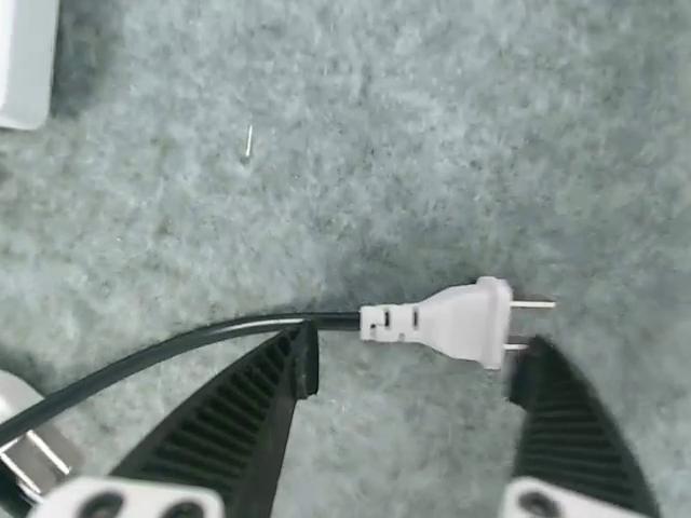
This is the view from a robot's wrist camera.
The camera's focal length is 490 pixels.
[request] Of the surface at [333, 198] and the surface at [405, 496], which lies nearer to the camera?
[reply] surface at [333, 198]
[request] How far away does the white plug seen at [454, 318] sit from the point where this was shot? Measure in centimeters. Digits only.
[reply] 13.1
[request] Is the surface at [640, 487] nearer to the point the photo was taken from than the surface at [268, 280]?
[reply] yes
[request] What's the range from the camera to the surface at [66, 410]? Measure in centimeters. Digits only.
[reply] 13.7
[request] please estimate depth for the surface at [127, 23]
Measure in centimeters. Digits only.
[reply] 12.1
